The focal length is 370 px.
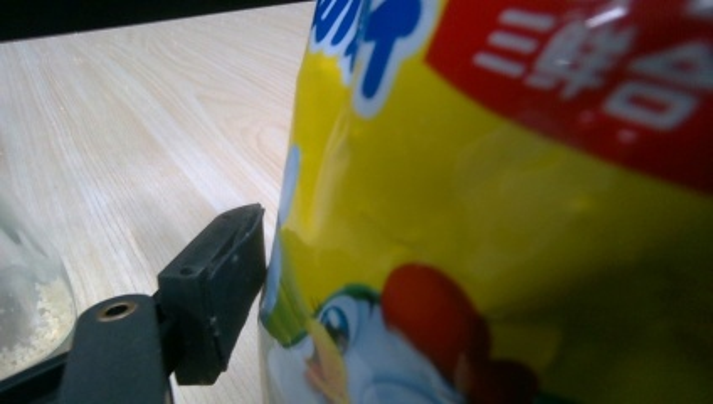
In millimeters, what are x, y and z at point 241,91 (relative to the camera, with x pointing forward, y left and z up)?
(322, 101, 97)

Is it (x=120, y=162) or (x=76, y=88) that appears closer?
(x=120, y=162)

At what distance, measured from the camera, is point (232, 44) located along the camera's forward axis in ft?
1.394

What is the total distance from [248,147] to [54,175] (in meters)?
0.116

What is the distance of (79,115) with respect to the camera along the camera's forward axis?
0.284 m

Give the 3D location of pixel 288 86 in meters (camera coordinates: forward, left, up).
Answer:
(0.331, 0.061, 0.104)

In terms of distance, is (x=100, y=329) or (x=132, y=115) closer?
(x=100, y=329)

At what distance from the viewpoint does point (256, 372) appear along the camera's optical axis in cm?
13.0

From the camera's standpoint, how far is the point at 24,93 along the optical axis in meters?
0.312

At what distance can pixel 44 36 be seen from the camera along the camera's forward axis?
0.461 m

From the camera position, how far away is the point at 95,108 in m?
0.293

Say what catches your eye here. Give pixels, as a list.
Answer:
- pouch (505, 209)

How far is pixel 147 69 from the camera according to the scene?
35.8 cm

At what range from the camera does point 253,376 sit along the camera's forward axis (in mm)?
129

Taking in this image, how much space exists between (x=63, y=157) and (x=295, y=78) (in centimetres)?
19.5

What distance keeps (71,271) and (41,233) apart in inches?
1.55

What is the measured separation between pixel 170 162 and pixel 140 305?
188mm

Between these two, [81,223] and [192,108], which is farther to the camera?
[192,108]
